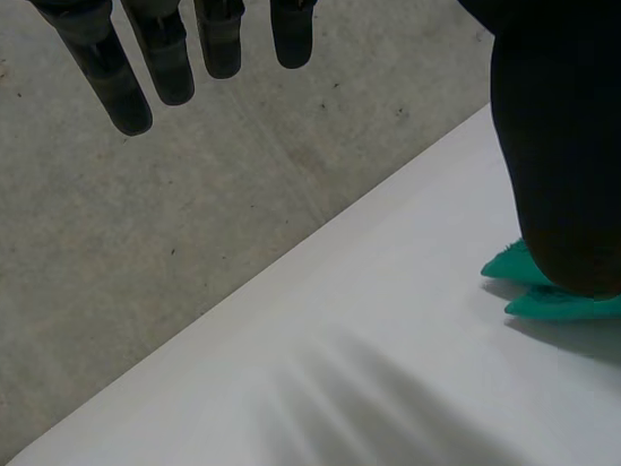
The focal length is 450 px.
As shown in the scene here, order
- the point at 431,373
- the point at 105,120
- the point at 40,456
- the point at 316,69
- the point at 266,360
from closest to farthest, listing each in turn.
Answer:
the point at 431,373, the point at 266,360, the point at 40,456, the point at 105,120, the point at 316,69

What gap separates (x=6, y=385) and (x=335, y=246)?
0.468 m

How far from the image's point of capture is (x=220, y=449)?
303 millimetres

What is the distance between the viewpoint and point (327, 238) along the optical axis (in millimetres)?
618

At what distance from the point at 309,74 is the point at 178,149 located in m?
0.230

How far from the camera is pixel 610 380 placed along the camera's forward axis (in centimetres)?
18.4

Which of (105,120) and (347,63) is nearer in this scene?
(105,120)

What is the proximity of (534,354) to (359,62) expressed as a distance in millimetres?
584

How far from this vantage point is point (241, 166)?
0.653 m

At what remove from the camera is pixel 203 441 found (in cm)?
32.5

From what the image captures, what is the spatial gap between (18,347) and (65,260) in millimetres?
128

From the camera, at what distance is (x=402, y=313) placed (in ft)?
1.062

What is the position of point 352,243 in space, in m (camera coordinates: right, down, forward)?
(0.050, 0.013, 0.530)

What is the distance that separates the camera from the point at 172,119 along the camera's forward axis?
617 mm

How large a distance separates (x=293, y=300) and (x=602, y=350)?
1.045 feet

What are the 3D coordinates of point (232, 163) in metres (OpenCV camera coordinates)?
(-0.114, -0.102, 0.648)

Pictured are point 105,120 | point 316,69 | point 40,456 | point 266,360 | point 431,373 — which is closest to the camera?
point 431,373

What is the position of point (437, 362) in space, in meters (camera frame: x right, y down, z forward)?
(0.073, 0.075, 0.256)

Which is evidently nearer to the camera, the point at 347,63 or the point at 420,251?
the point at 420,251

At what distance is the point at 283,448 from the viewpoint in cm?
26.6

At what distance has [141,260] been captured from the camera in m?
0.617

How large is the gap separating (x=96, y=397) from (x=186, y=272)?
0.204 metres
